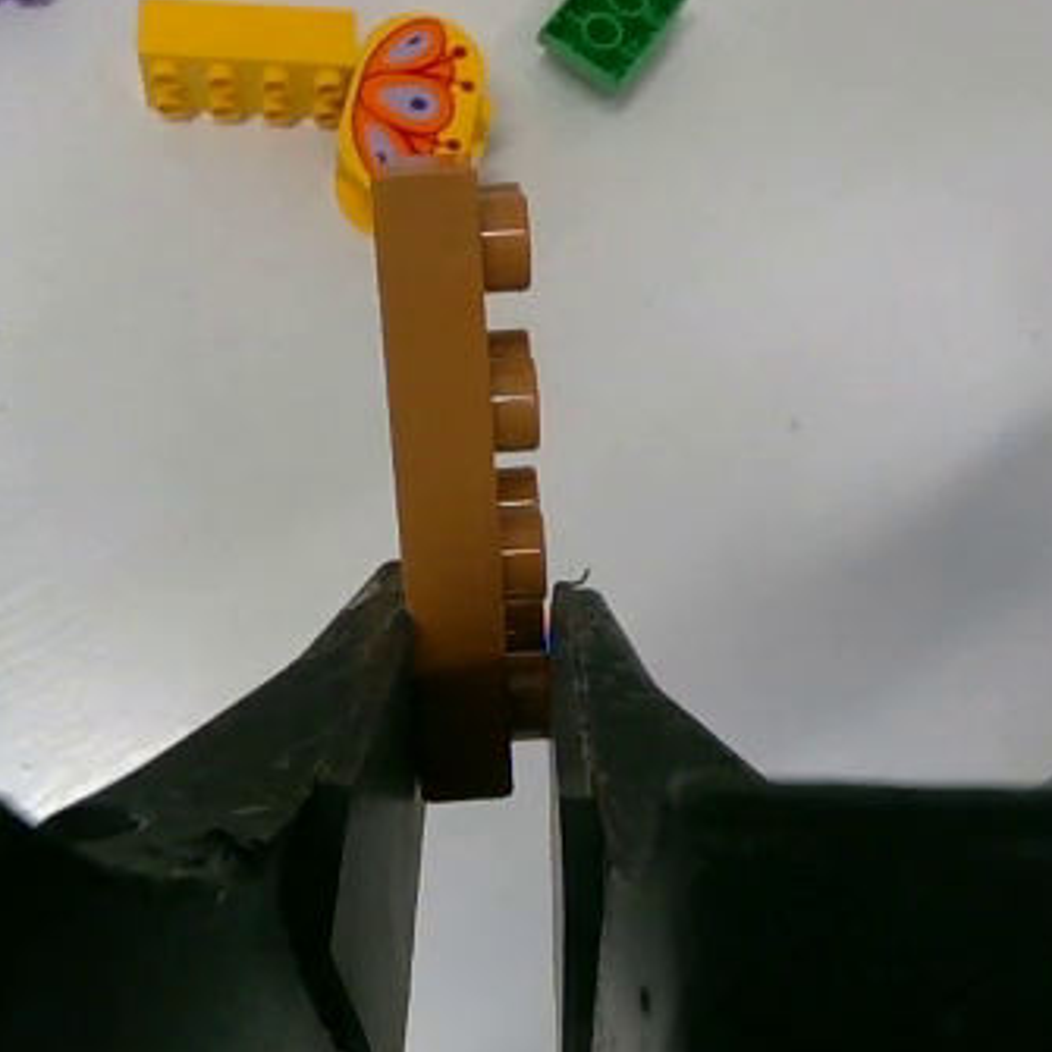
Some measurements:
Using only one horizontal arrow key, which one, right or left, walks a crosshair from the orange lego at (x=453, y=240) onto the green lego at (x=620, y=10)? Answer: right
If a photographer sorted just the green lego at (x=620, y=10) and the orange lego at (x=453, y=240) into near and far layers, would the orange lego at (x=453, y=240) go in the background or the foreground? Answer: the foreground
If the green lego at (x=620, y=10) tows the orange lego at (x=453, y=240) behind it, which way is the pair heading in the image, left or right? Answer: right
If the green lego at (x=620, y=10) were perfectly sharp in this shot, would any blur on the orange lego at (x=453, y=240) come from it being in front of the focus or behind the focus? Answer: in front of the focus
